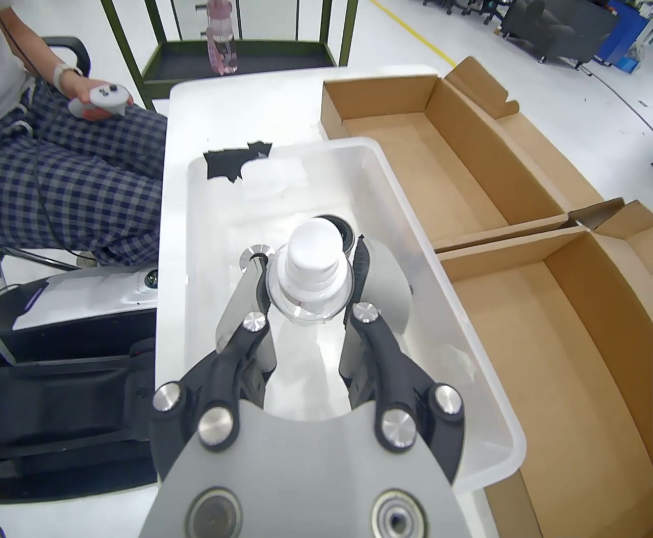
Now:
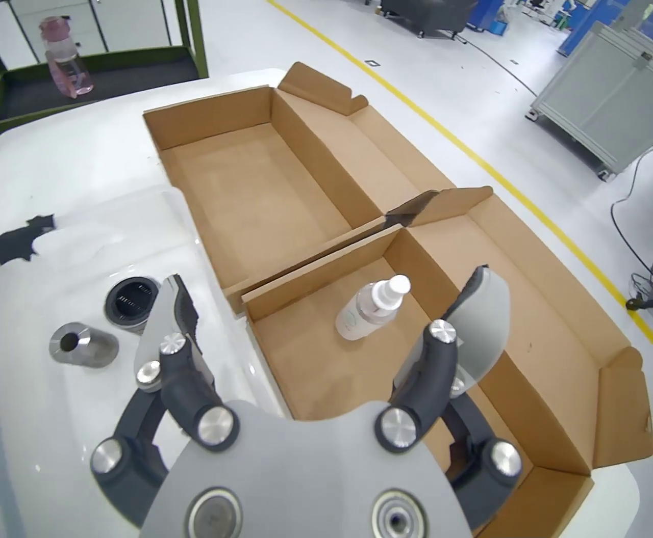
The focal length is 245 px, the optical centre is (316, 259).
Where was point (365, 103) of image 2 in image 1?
[516, 109]
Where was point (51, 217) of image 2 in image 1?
[270, 145]
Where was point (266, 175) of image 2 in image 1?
[420, 159]
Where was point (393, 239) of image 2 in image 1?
[569, 242]
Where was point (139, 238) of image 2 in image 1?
[327, 185]
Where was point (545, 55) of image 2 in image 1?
out of view
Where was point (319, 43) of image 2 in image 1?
[432, 56]
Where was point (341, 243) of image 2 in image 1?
[523, 231]
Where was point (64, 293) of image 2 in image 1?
[244, 222]
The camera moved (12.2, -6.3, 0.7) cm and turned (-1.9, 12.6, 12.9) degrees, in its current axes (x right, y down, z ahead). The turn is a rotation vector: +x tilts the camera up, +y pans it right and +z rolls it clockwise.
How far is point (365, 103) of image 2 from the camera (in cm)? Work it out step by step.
Same point in image 1: (516, 109)
Lens distortion: too large to triangulate
Depth: about 54.0 cm
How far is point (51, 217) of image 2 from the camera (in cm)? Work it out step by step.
Same point in image 1: (270, 145)
Lens distortion: too large to triangulate
Depth: about 21.1 cm
